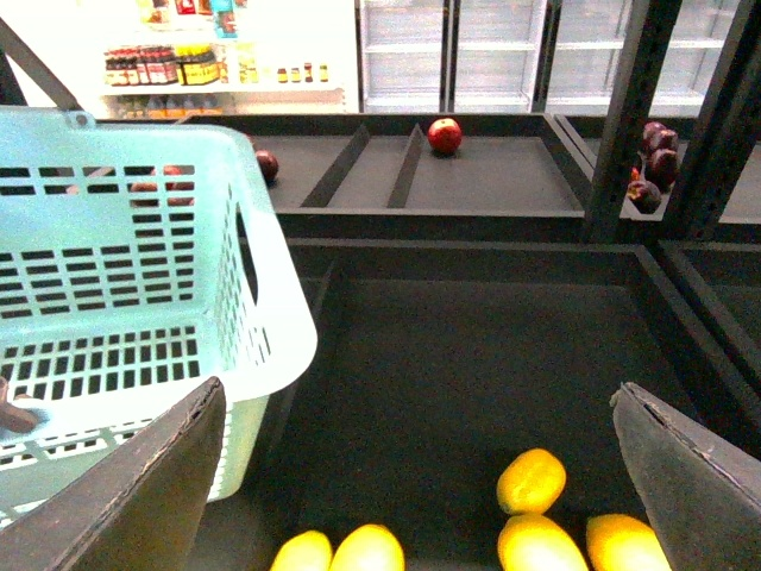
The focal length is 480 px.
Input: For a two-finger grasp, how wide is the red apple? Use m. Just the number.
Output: 0.10
